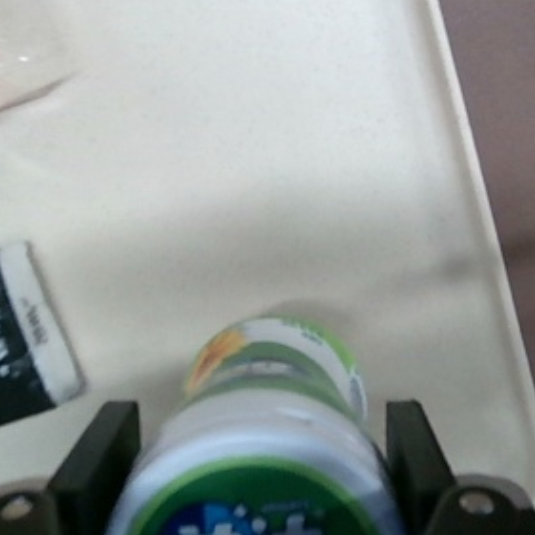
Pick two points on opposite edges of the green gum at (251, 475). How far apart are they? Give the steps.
Actual size ~ 4.4 cm
Endpoints: (130, 475), (387, 475)
Size in pixels = 387 - 130 = 257 px
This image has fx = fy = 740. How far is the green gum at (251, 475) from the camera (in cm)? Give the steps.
Depth = focal length * actual size / size in pixels = 740 * 4.4 / 257 = 12.7 cm
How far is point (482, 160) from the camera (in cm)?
24.7
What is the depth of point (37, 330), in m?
0.236
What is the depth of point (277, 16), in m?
0.241
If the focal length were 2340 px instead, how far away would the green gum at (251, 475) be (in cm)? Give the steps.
Depth = focal length * actual size / size in pixels = 2340 * 4.4 / 257 = 40.1 cm
